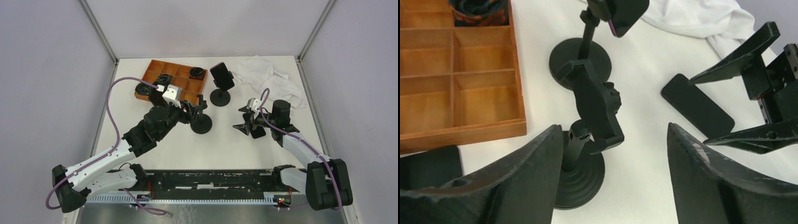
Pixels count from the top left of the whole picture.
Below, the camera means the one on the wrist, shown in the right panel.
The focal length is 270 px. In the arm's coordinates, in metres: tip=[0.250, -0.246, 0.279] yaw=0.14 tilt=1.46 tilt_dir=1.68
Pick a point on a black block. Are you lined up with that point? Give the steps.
Black block: pixel (433, 166)
Going straight down, the gripper lands at: (567, 213)
Error right in the picture ~ -0.178 m
Error up in the picture ~ 0.048 m
Picture right, in the arm's axes = (cos(yaw), sin(yaw)) = (cos(0.14), sin(0.14)) = (0.990, 0.140)
Picture up, in the arm's axes = (-sin(yaw), cos(yaw)) = (-0.140, 0.990)
Move = error right * picture right + error up * picture up = -0.178 * (0.990, 0.140) + 0.048 * (-0.140, 0.990) = (-0.183, 0.023) m
Goal = tip + move = (0.250, -0.246) + (-0.183, 0.023) = (0.067, -0.223) m
Distance to move = sqrt((-0.183)**2 + 0.023**2) = 0.184 m
Lined up (within 0.02 m)? 0.184 >= 0.02, so no
